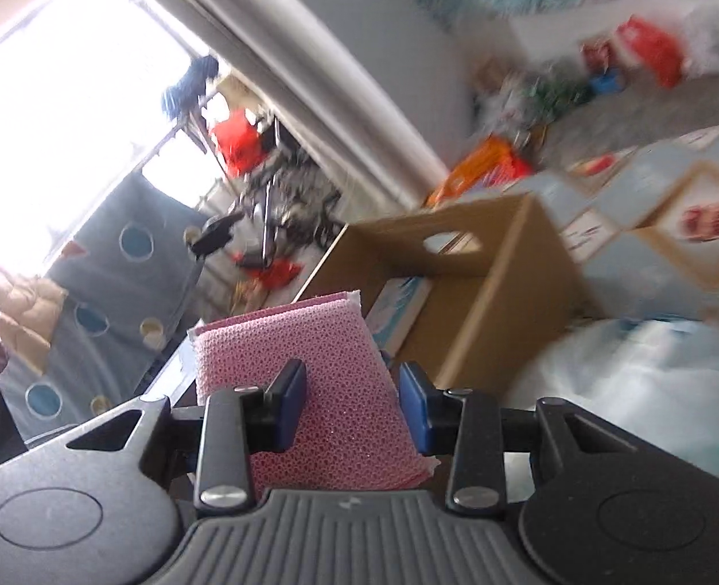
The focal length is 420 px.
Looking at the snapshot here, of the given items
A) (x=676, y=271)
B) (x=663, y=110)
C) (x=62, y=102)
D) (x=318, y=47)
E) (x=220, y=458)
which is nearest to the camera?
(x=220, y=458)

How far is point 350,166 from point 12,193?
2.136 m

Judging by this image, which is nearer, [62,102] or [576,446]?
[576,446]

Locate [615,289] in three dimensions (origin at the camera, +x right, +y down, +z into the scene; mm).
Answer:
(257, -1, 376)

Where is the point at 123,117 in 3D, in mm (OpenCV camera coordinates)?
(-1557, -1147, 2361)

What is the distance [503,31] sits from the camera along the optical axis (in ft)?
5.046

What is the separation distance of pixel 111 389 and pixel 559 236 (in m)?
2.467

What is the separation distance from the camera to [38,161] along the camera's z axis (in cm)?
206.2

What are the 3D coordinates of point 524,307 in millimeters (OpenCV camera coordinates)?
(135, 13, 335)

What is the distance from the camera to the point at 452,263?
1.698ft

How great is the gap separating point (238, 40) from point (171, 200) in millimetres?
1179

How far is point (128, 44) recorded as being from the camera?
7.582 feet

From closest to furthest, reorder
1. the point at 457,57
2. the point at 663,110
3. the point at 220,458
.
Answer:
the point at 220,458 < the point at 663,110 < the point at 457,57

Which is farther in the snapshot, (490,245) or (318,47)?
(318,47)

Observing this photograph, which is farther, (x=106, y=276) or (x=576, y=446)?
(x=106, y=276)

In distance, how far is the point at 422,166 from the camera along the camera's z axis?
1736 millimetres

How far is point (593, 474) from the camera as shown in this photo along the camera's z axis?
0.061m

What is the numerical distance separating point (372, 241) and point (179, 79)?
2.146 metres

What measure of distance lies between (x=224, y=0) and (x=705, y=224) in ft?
5.833

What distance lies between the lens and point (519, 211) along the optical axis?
1.267 feet

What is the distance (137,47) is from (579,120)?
9.129ft

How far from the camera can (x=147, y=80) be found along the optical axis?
241.9cm

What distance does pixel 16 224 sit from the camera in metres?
2.010
